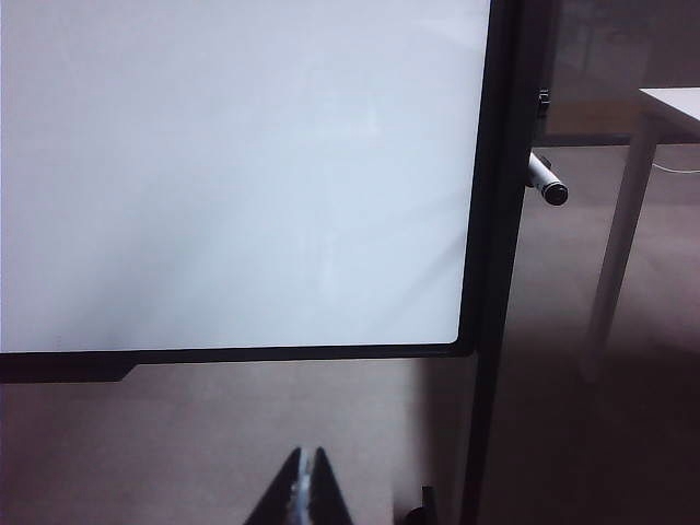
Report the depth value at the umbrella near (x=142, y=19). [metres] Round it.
I can't spot any umbrella.
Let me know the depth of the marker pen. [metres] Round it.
Roughly 0.38 m from the viewpoint.
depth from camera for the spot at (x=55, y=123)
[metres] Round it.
Close to 0.37 m.
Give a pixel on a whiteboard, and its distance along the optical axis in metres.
(x=236, y=174), 0.39 m
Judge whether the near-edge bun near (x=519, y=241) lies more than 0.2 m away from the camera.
I'd need a view that shows the near-edge bun, and this one doesn't.
